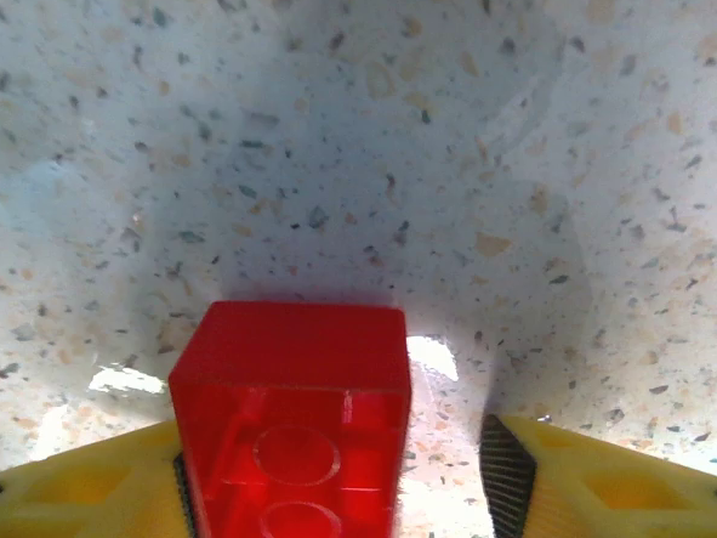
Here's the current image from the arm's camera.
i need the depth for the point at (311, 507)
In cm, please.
7.5 centimeters
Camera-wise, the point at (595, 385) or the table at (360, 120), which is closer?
The table at (360, 120)
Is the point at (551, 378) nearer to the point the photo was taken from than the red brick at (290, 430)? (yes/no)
No
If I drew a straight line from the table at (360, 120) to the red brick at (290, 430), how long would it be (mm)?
45 millimeters
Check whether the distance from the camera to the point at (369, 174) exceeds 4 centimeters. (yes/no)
Yes
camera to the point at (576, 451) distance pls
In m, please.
0.074 meters
